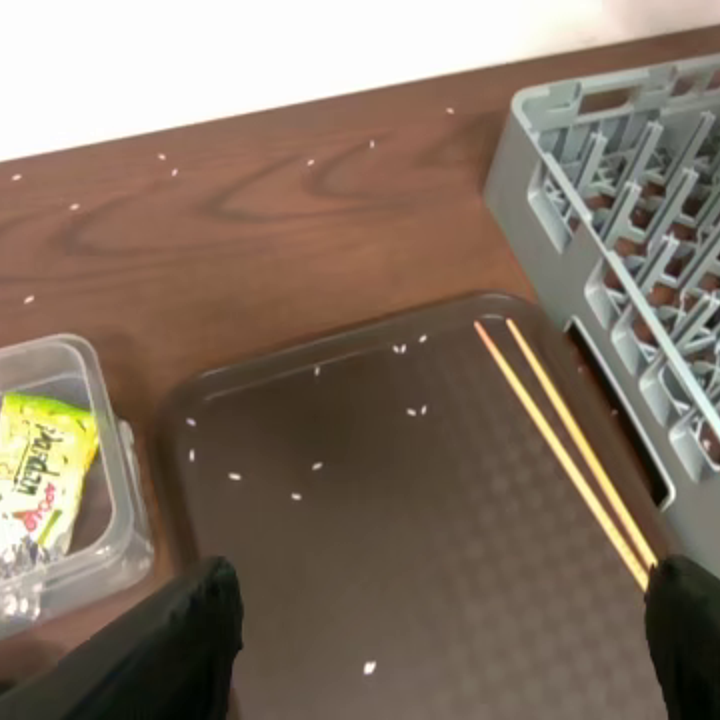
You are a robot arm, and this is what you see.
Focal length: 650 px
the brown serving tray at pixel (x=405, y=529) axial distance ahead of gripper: 259 mm.
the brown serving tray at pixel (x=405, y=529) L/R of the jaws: Left.
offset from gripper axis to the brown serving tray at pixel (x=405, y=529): 27 mm to the left, 210 mm down.
